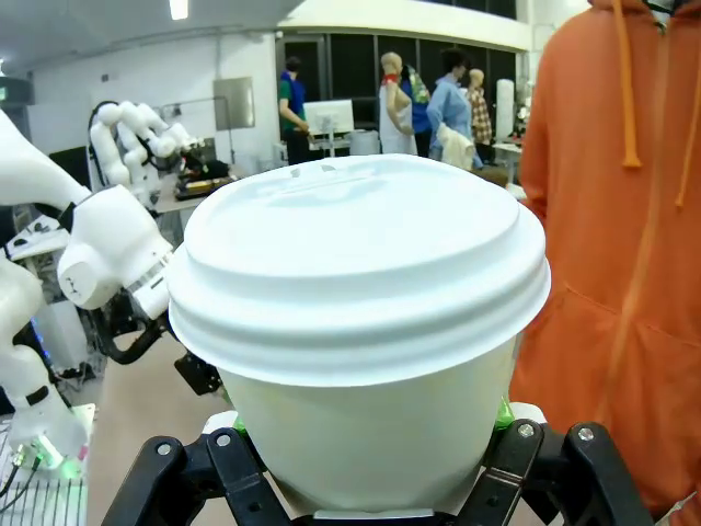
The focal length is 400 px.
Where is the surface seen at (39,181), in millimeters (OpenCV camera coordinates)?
(-475, -139, 467)

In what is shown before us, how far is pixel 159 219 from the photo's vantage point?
2.222 metres

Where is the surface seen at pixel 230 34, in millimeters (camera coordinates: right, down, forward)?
(-1826, -3624, 5145)

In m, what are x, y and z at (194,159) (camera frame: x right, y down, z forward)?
(-0.886, -0.642, 2.092)

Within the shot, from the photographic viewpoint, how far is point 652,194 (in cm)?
29.4

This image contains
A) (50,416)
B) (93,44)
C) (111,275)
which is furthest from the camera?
(93,44)

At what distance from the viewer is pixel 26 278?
1.955ft

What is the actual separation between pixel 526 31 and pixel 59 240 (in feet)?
26.718

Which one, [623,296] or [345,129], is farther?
[345,129]

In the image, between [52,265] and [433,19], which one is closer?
[52,265]

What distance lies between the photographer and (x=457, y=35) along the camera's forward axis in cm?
594.4

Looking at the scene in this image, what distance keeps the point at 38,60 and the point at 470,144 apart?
5.865 m

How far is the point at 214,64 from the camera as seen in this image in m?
5.243

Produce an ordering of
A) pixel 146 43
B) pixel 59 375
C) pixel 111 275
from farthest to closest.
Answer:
pixel 146 43
pixel 59 375
pixel 111 275

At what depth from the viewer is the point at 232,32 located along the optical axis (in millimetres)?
5147

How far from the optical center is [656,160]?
28.1cm

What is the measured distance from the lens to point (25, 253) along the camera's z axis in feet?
5.344

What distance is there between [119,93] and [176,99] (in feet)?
3.004

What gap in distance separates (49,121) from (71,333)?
4163 mm

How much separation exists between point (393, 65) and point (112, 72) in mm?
4455

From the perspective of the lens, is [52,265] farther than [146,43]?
No

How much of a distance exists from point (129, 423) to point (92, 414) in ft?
0.921

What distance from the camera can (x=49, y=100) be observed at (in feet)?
14.273
